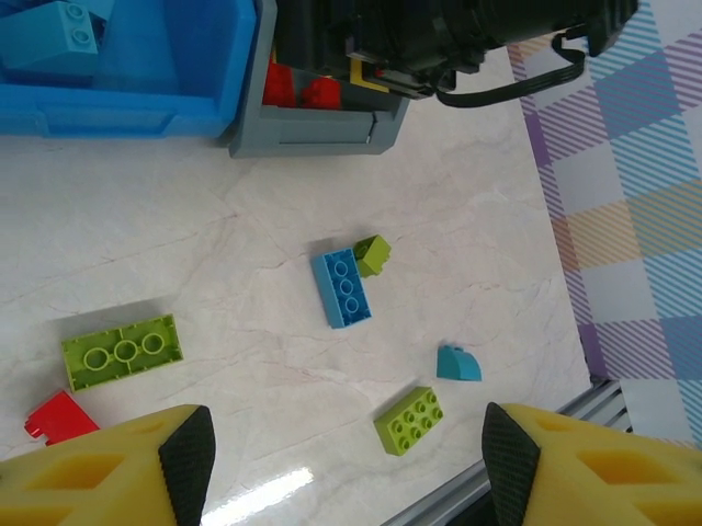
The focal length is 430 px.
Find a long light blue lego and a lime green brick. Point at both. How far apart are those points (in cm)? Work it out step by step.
Long light blue lego: pixel (335, 269), depth: about 36.1 cm
Lime green brick: pixel (410, 419), depth: about 38.2 cm
Difference in the image plane: about 15.0 cm
Depth difference = 38.2 - 36.1 = 2.1 cm
Straight-line distance = sqrt(difference in the image plane^2 + depth difference^2) = sqrt(15.0^2 + 2.1^2) = 15.1 cm
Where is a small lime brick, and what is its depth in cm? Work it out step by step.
Location: (371, 252)
Edges: (368, 238), (380, 273)
Size in the image = sqrt((380 - 368)^2 + (273 - 238)^2) = 37 px
True size: about 3.4 cm
Distance from the camera = focal length * true size / size in the image = 430 * 3.4 / 37 = 39.5 cm
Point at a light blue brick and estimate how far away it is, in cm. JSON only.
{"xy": [47, 41], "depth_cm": 25.5}
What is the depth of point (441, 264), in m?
0.471
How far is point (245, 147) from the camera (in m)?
0.305
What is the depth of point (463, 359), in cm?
42.6
